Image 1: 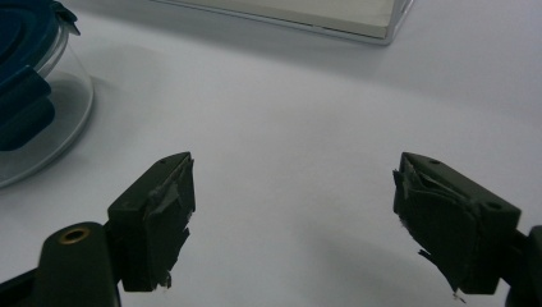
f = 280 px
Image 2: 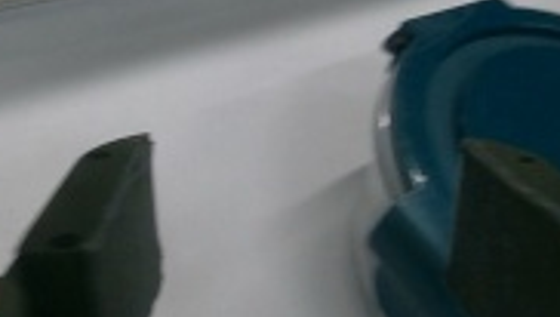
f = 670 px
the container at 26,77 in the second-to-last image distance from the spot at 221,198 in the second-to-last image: 13 cm
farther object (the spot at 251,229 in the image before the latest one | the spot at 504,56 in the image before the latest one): the spot at 504,56 in the image before the latest one
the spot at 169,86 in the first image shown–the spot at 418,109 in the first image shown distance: 19 cm
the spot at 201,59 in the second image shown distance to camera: 27 cm
